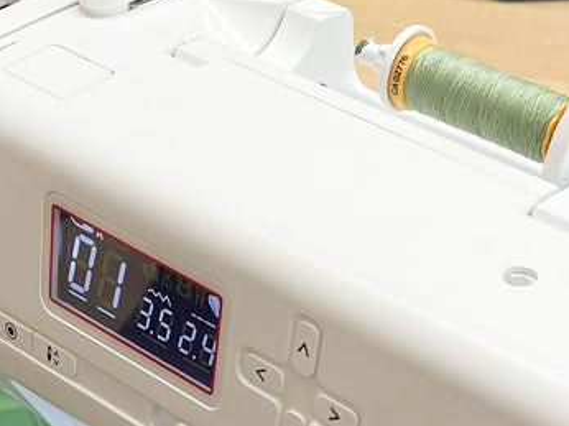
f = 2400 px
breadth of the thread on spool:
21 mm.
